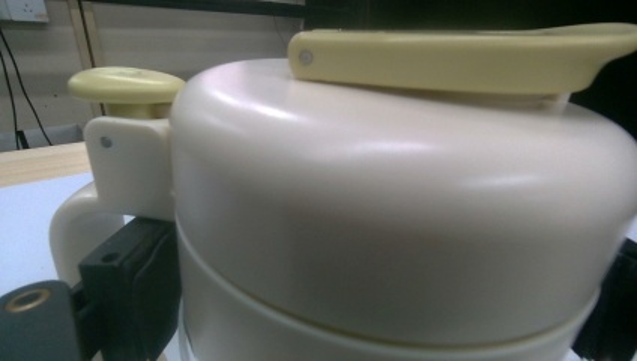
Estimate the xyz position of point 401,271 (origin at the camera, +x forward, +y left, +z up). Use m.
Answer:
(0.042, -0.011, -0.012)

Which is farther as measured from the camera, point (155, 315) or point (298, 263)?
point (155, 315)

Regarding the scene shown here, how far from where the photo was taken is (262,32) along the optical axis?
140.3 cm

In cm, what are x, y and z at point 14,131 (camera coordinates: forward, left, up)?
(104.6, 98.4, 15.9)

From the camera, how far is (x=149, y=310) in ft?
0.217

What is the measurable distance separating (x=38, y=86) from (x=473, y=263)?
4.620 ft

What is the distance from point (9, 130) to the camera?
1.040 m

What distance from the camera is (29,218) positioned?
0.700 feet

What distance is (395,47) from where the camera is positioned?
0.054 meters

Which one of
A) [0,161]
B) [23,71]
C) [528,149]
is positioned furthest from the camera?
[23,71]

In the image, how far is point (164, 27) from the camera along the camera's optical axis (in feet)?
3.945

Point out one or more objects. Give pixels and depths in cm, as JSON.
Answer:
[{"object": "cream lid", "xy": [406, 196], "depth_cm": 4.0}]

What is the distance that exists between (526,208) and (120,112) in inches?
3.00

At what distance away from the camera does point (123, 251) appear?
0.206ft

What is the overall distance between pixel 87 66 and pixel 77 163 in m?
1.058

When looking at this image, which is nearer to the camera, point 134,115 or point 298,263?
point 298,263

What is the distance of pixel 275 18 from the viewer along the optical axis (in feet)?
4.610

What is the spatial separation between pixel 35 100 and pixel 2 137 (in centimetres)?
15.3
